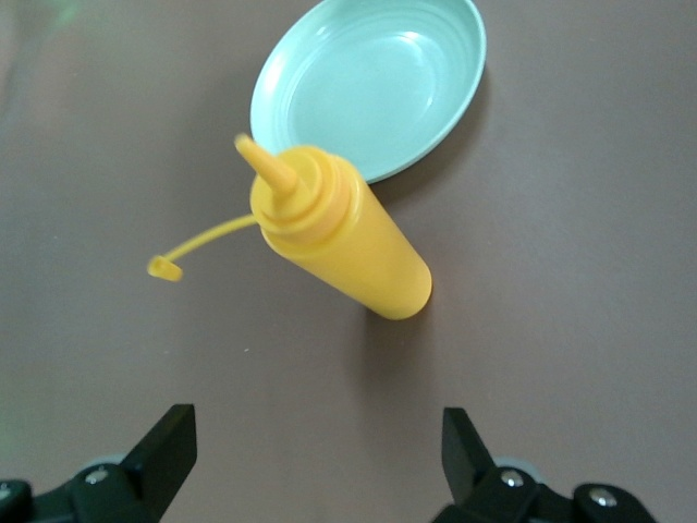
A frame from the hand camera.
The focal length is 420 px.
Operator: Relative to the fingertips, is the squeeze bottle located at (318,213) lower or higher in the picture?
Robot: Higher
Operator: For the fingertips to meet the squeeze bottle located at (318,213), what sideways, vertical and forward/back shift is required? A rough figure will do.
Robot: Left by 0 centimeters, up by 8 centimeters, back by 0 centimeters
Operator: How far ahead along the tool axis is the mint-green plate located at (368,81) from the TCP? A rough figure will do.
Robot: ~21 centimeters
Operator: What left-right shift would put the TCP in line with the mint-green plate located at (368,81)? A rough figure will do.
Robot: Right by 3 centimeters
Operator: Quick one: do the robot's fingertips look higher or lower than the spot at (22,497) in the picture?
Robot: Higher
